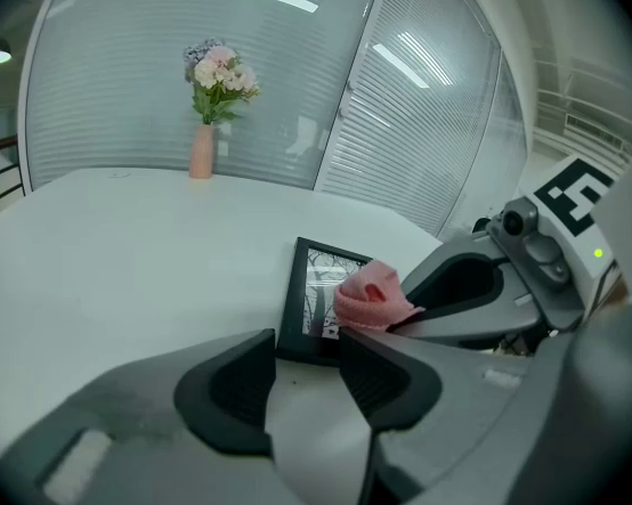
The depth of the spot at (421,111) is 20.7 inches.
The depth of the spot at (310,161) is 20.5 inches.
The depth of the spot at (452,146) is 27.6 inches.
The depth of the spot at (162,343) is 3.1 inches.
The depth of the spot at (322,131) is 18.6 inches.
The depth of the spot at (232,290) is 5.4 inches.
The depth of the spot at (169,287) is 4.4 inches.
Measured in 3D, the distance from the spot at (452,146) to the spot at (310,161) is 32.3 inches.
